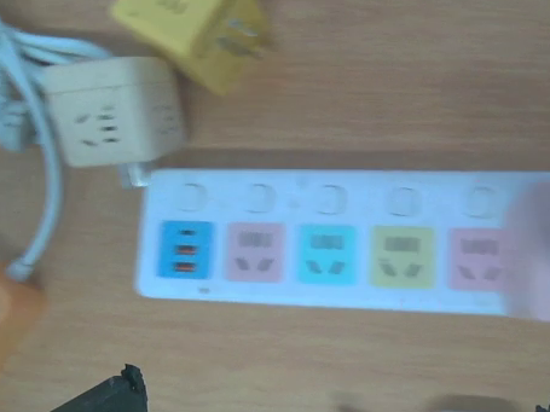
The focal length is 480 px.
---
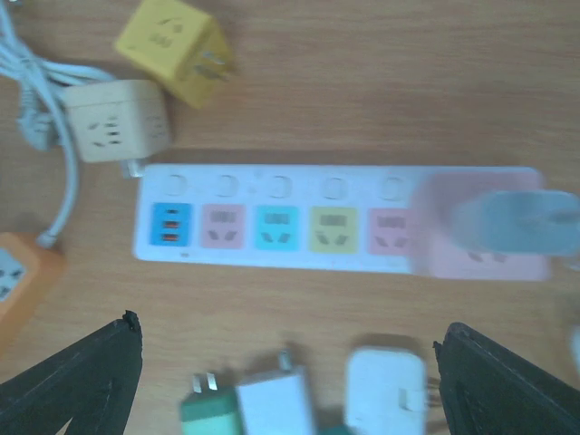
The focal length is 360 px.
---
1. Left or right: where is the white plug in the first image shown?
left
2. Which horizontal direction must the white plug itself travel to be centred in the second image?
right
